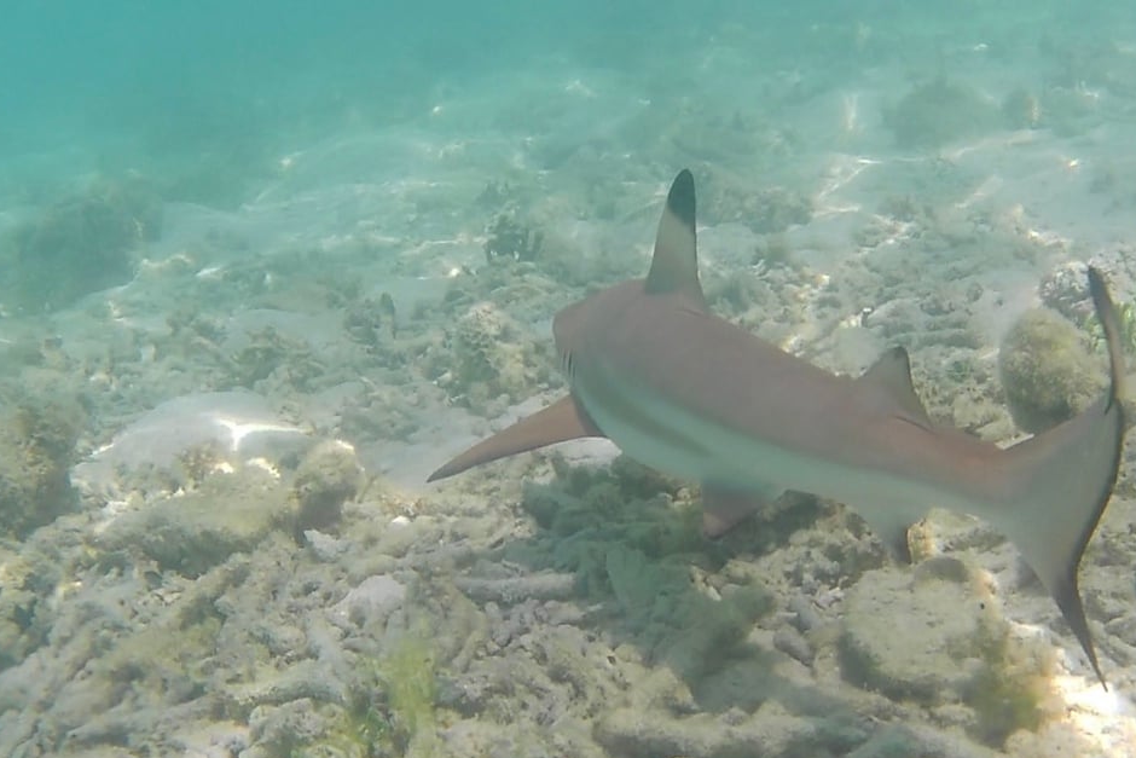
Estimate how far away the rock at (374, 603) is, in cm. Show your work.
Edge pixels: (337, 621), (400, 581)
Actual size ≈ 36.0 cm
Size in the image = √((400 - 337)² + (621 - 581)²) = 75 px
Focal length ≈ 790 px
Depth = focal length × actual size / size in the image = 790 × 36.0 / 75 = 379.2 cm
